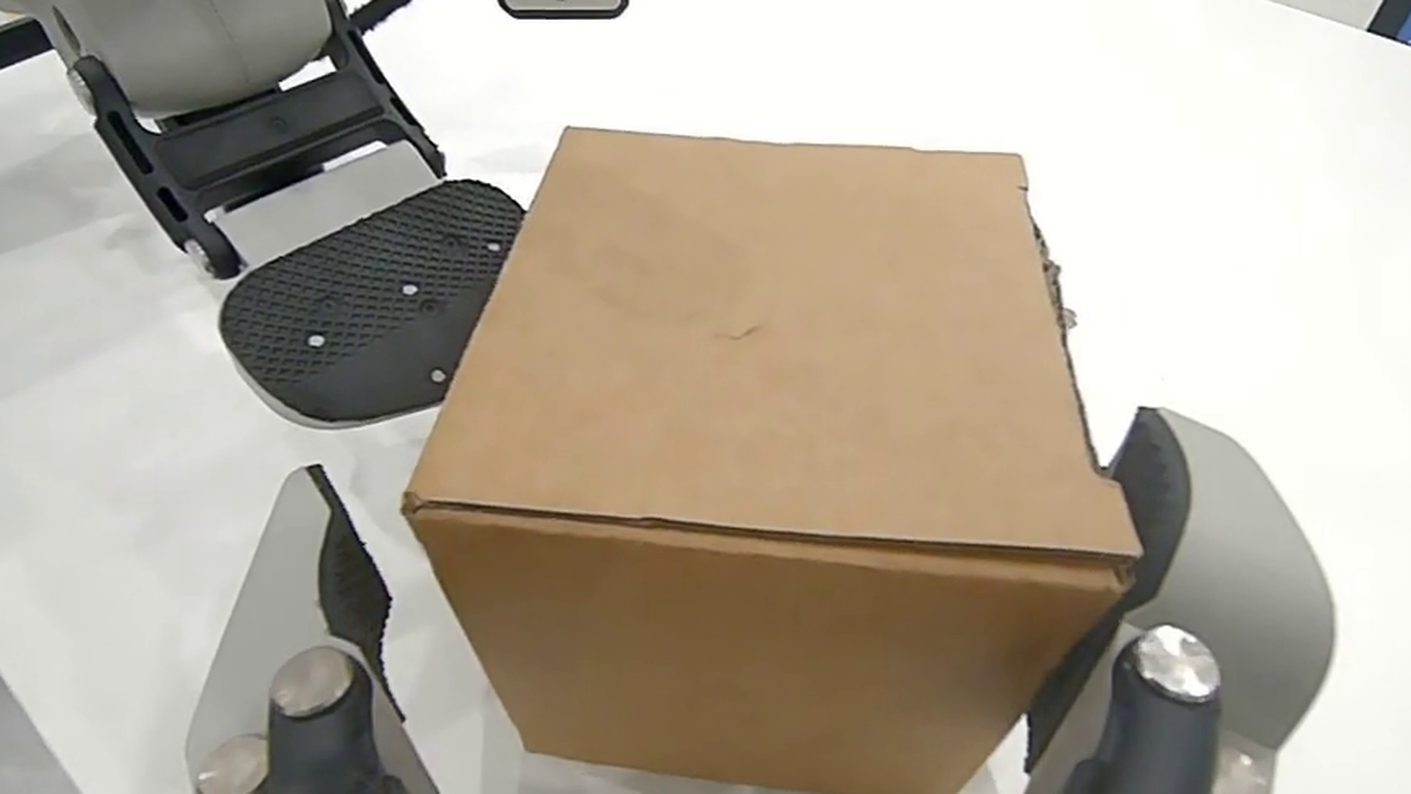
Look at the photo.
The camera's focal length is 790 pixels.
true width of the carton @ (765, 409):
3.2in
